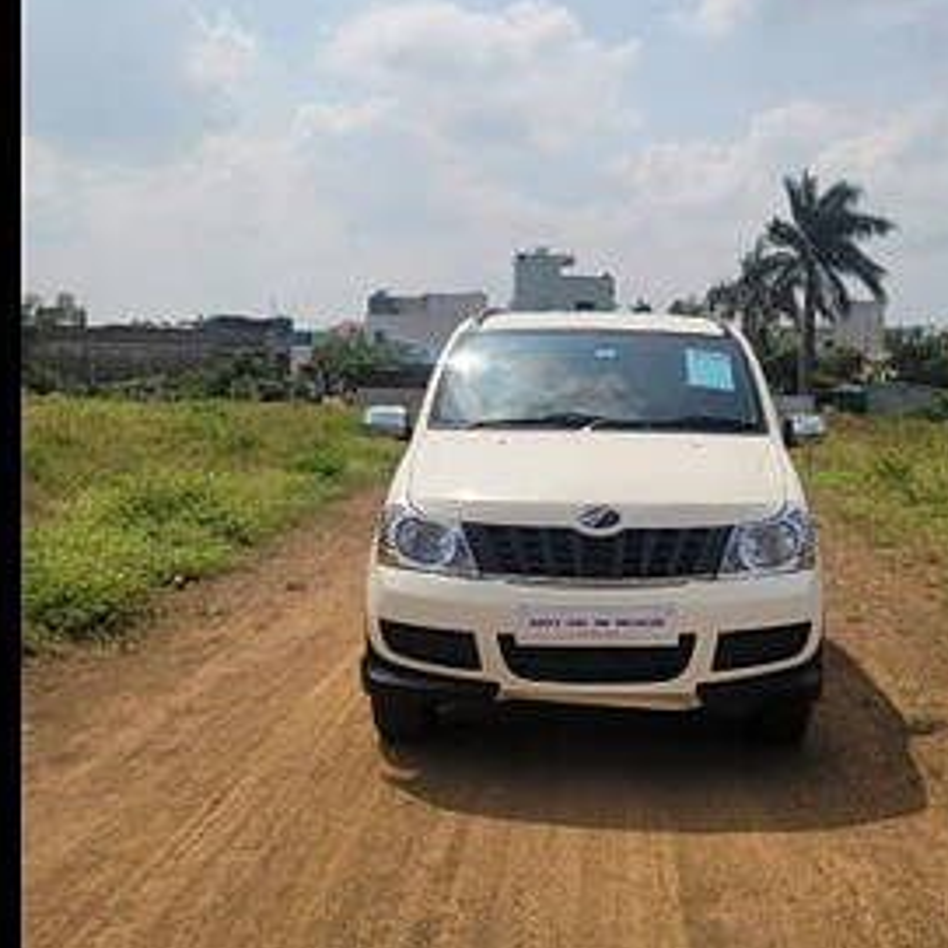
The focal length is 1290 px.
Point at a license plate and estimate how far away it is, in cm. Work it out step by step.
Pixel: (599, 624)
Edges: (519, 627), (673, 624)
Size in the image = √((673 - 519)² + (627 - 624)²) = 154 px
Real size ≈ 59.0 cm
Distance from the camera = focal length · real size / size in the image = 1290 · 59.0 / 154 = 494.2 cm
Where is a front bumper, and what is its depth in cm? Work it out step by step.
Pixel: (655, 694)
Edges: (365, 624), (820, 641)
Size in the image = √((820 - 365)² + (641 - 624)²) = 455 px
Real size ≈ 176.2 cm
Distance from the camera = focal length · real size / size in the image = 1290 · 176.2 / 455 = 499.6 cm
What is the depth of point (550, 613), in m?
4.931
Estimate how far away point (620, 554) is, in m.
5.015
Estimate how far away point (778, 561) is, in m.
5.116
